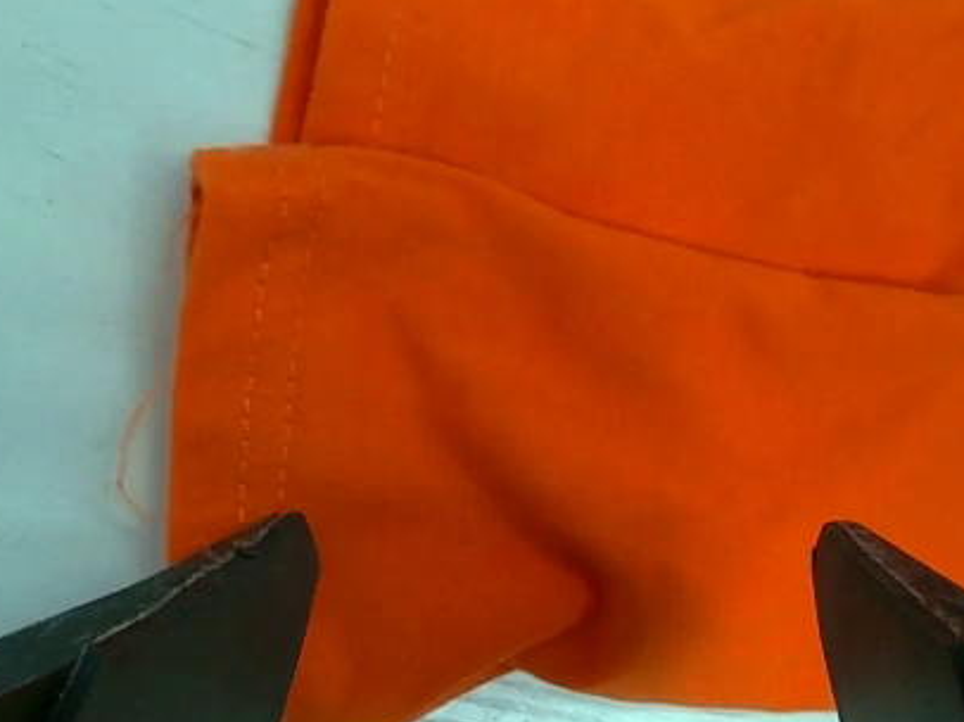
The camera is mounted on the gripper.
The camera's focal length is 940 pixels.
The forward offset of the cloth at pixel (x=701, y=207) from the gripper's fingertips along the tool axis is 72 mm.
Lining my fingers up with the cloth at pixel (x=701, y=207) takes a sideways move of 27 mm to the right.
